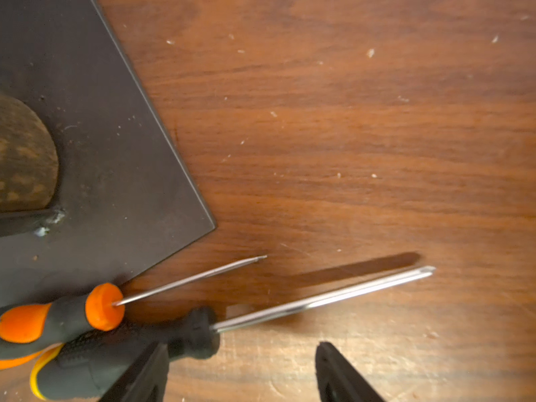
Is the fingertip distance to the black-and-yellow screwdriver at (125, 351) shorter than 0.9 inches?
No
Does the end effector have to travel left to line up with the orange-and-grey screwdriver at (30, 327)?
Yes
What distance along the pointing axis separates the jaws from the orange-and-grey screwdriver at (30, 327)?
5 millimeters
